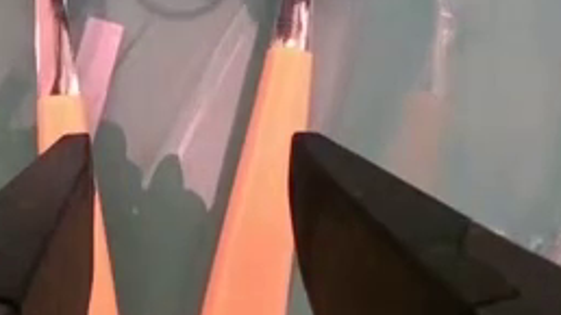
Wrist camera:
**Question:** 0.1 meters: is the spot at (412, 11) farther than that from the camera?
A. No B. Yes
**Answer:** B

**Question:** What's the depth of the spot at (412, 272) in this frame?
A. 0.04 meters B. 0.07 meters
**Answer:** B

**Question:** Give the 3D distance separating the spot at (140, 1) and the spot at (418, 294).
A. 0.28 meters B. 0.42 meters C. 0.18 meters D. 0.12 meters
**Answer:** D

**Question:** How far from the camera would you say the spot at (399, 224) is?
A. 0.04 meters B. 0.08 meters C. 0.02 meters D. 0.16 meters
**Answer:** B

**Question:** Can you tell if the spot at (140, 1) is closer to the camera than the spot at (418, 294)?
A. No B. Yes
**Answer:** A

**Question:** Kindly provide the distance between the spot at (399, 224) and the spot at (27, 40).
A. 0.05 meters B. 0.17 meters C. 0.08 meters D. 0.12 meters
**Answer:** D

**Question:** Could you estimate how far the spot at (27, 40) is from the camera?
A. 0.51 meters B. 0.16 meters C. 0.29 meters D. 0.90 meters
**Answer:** B

